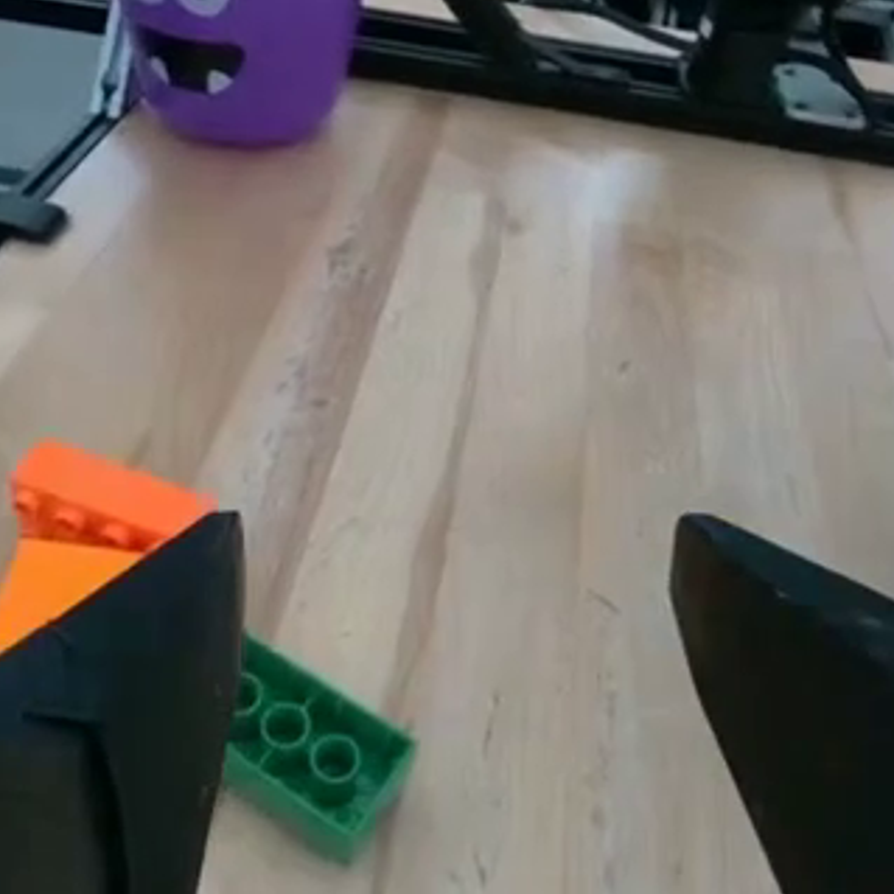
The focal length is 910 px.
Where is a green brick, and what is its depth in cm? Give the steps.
Position in the image: (315, 755)
Endpoints: (263, 809), (337, 693)
Size in pixels = sqrt((337 - 263)^2 + (809 - 693)^2) = 138 px
Actual size: about 3.4 cm
Depth = focal length * actual size / size in pixels = 910 * 3.4 / 138 = 22.4 cm
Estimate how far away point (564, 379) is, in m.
0.384
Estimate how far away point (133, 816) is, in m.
0.068
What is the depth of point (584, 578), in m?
0.308
